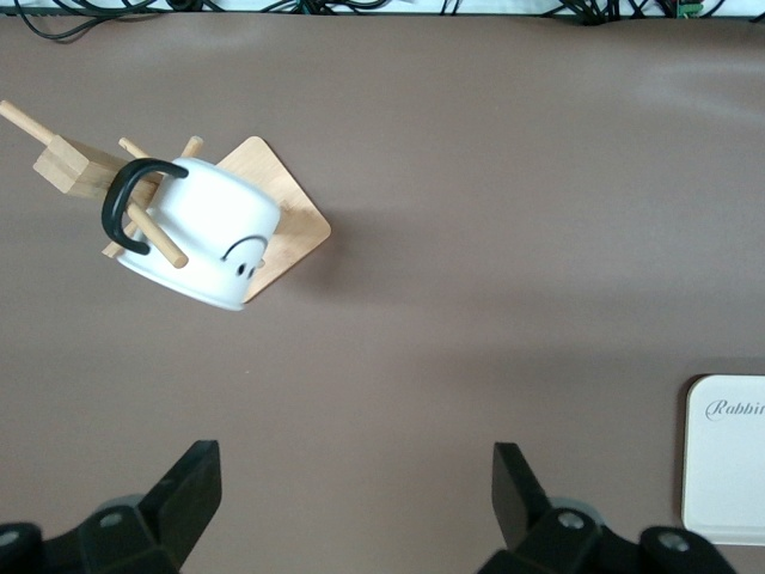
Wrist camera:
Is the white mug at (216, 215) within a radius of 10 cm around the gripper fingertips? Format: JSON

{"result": false}

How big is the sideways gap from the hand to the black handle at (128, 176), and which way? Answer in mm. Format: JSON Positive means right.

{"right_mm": -150}

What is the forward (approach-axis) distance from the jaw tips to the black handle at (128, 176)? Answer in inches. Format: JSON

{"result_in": 5.2}

